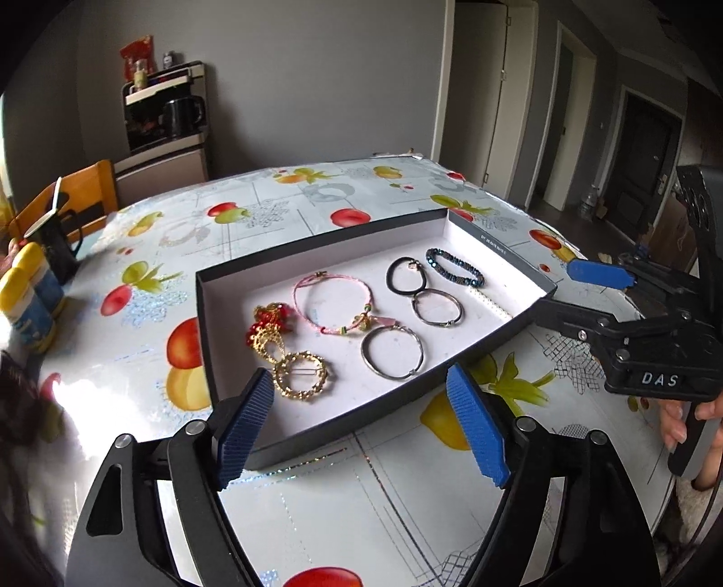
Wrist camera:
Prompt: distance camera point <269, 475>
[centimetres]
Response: 13.9

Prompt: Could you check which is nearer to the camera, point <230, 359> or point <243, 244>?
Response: point <230, 359>

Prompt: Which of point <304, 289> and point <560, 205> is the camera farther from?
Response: point <560, 205>

